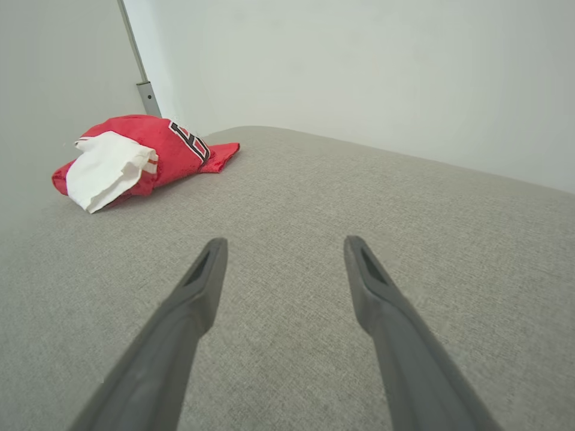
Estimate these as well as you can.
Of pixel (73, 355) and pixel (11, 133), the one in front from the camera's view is pixel (73, 355).
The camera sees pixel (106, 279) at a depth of 24.0 centimeters.
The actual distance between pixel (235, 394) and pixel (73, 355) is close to 12.5 centimeters.
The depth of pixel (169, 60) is 94.9 centimeters.
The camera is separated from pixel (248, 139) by 48.2 centimeters.
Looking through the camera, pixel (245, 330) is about 17.5 centimeters away.
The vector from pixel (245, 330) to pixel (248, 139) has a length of 36.4 centimeters.
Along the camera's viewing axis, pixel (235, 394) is 14.7 centimeters out.
